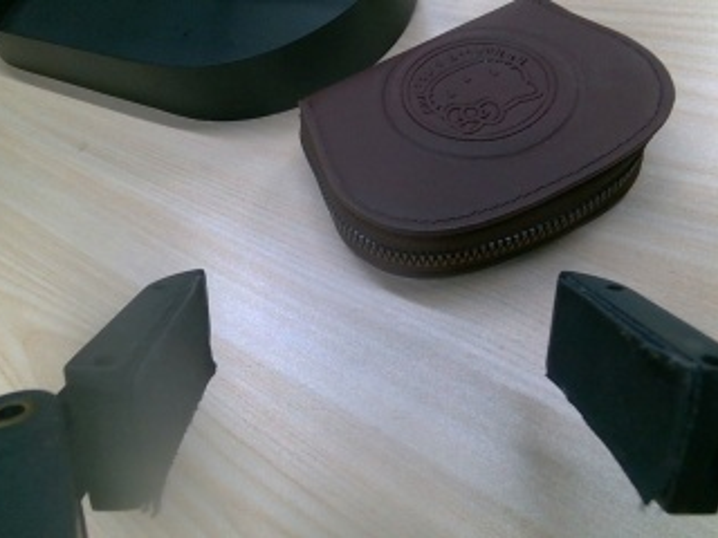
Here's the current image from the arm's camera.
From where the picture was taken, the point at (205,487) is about 5 inches away.
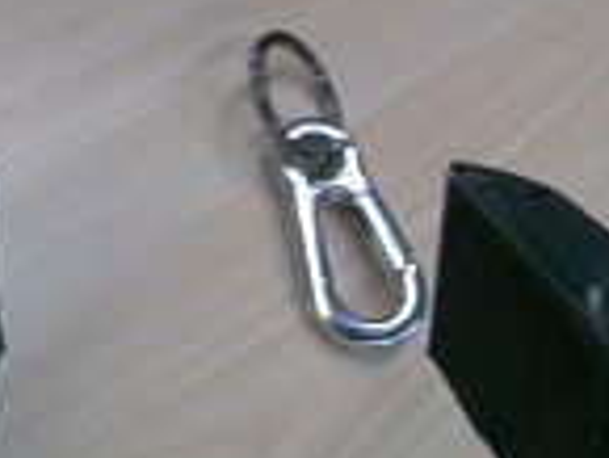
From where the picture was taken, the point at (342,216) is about 8 inches away.
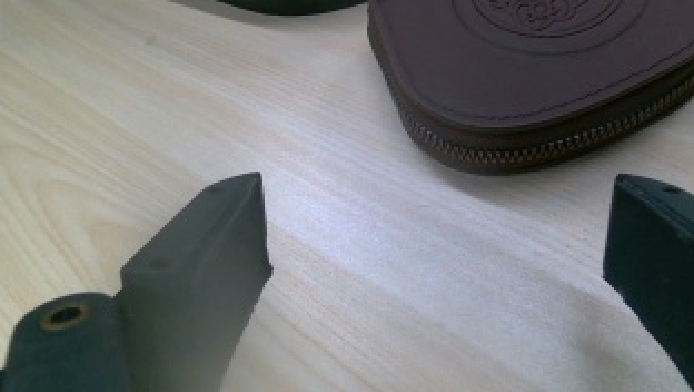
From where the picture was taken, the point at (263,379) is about 6 inches away.
